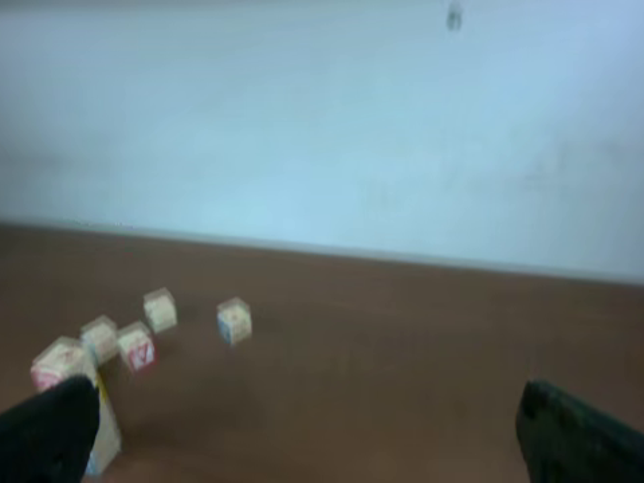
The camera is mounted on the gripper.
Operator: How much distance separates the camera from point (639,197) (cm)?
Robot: About 57.0cm.
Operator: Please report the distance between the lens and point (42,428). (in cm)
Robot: It's 7.4cm away.
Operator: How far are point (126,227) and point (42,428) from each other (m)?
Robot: Somewhere around 0.787m.
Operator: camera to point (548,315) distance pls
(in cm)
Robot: It's roughly 56.0cm from the lens.
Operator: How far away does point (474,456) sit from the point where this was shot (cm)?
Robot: 39.0cm or so.
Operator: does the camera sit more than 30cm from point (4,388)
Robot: Yes.
